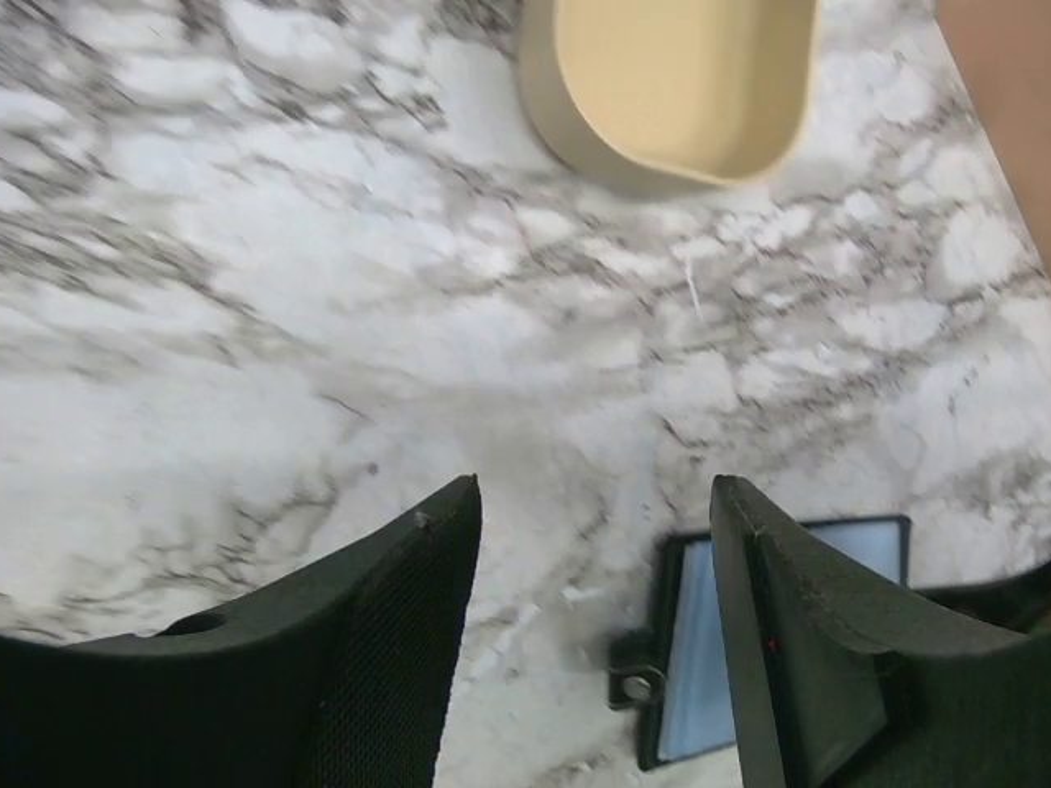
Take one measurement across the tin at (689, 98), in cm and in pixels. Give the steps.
Real size ≈ 10.4 cm
Opposite edges: (521, 98), (808, 98)
Size in the image = 808 - 521 = 287 px
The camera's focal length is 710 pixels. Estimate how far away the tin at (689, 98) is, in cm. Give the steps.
Distance = focal length · real size / size in the image = 710 · 10.4 / 287 = 25.7 cm
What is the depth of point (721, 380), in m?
0.308
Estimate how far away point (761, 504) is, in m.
0.124
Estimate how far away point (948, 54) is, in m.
0.353
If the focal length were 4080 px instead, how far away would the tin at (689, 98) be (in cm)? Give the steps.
Distance = focal length · real size / size in the image = 4080 · 10.4 / 287 = 147.8 cm
